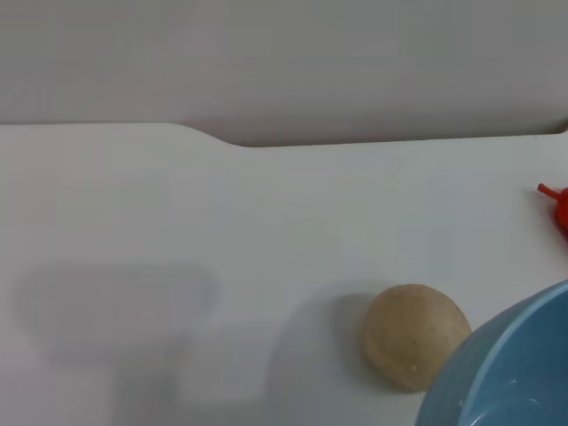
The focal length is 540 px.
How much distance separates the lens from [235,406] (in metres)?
0.285

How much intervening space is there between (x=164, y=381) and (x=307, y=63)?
217 millimetres

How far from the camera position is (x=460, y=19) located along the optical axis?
360mm

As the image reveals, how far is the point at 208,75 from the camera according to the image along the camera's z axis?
0.347 metres

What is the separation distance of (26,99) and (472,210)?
1.037 feet

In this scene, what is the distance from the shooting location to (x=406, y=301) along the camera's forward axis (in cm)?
29.7

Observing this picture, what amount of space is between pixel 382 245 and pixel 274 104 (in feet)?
0.412

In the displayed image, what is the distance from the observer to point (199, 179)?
35.5 cm

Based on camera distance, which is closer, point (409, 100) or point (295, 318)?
point (295, 318)

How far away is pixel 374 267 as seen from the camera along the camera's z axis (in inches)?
14.04

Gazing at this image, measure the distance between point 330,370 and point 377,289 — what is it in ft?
0.215

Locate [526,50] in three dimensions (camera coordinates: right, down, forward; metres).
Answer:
(0.186, -0.124, 0.408)

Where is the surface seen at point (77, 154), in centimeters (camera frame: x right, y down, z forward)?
(-12.5, -3.8, 34.0)

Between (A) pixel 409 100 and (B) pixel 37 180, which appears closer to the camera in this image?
(B) pixel 37 180

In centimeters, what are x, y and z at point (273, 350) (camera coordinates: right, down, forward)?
(-0.2, 7.7, 30.7)

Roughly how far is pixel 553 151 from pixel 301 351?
0.311m

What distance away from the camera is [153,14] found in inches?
11.71

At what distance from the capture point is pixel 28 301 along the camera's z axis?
284mm

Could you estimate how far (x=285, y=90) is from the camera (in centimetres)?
37.7

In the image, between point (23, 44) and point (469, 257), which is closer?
point (23, 44)
